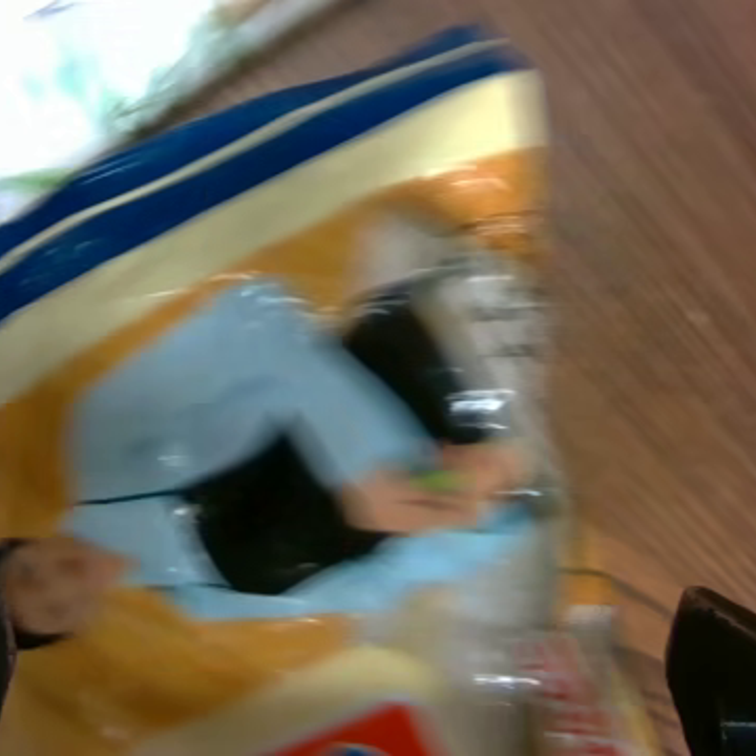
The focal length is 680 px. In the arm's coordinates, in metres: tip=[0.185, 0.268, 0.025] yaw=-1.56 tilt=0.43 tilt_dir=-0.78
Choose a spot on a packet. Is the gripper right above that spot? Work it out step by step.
Packet: at (166, 416)
Where the gripper would land: (334, 624)
Error right in the image ≈ -0.022 m
Error up in the image ≈ 0.029 m
Image right, in the arm's axes = (cos(yaw), sin(yaw)) = (cos(-1.56), sin(-1.56)) = (0.011, -1.000)
Image up, in the arm's axes = (-sin(yaw), cos(yaw)) = (1.000, 0.011)
Move = error right × image right + error up × image up = -0.022 × (0.011, -1.000) + 0.029 × (1.000, 0.011) = (0.029, 0.022) m
New position = tip + move = (0.185, 0.268) + (0.029, 0.022) = (0.214, 0.290) m
Length of the move = √(0.029² + 0.022²) = 0.036 m
Lined up (within 0.02 m)? 0.036 ≥ 0.02, so no
